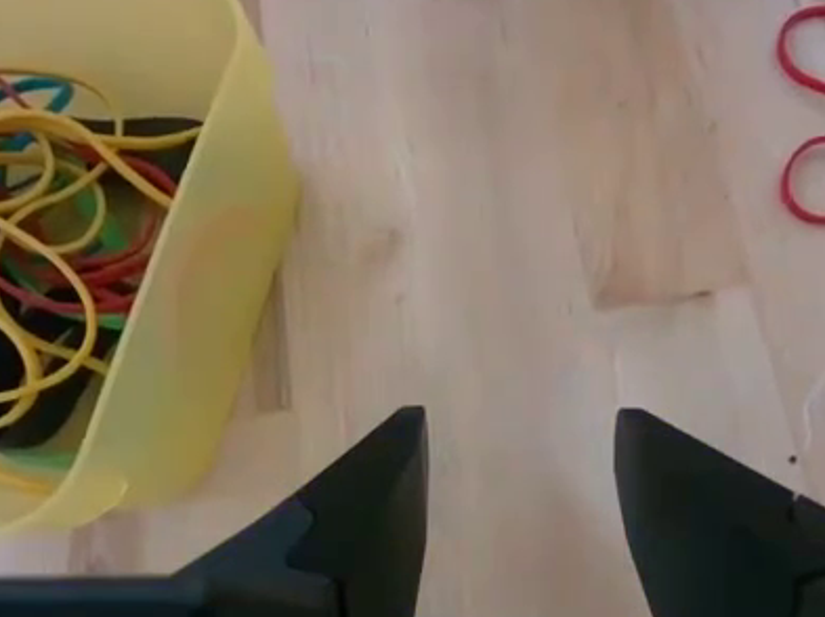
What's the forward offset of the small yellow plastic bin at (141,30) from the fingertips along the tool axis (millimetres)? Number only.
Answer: 88
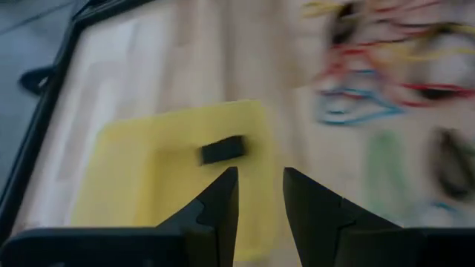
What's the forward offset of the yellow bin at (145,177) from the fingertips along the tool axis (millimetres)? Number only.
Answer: 159
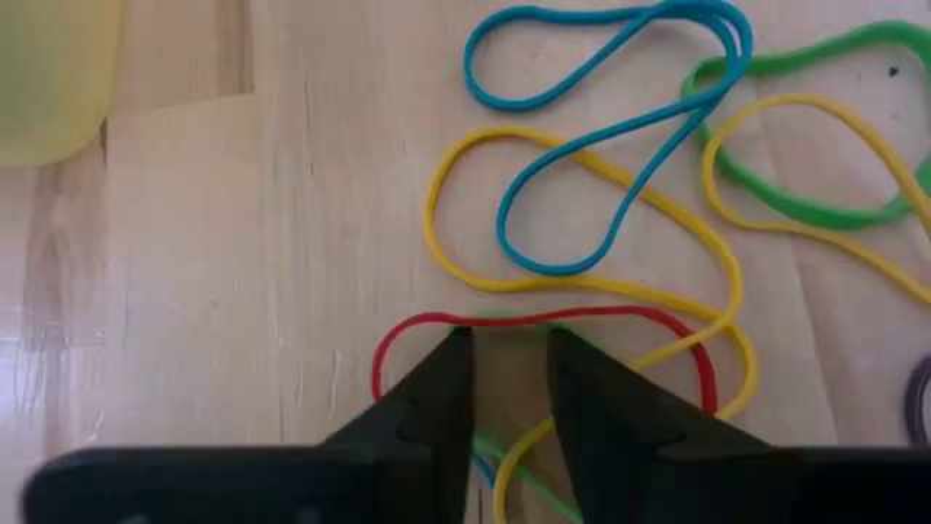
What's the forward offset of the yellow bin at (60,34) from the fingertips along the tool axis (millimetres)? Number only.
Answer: 30
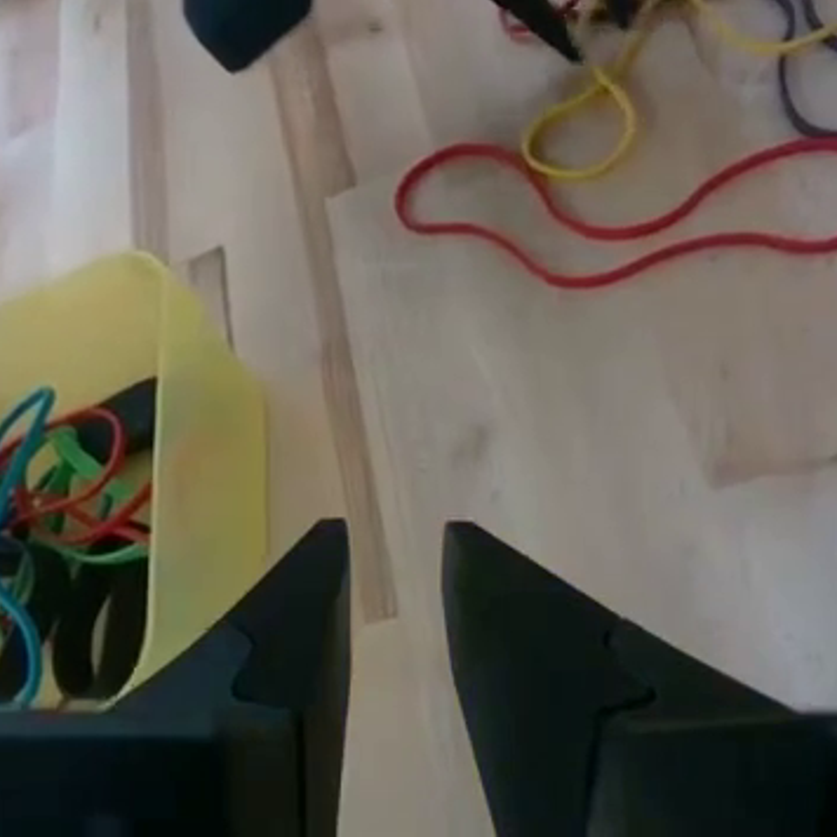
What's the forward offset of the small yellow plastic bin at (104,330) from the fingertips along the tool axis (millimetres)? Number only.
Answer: 142
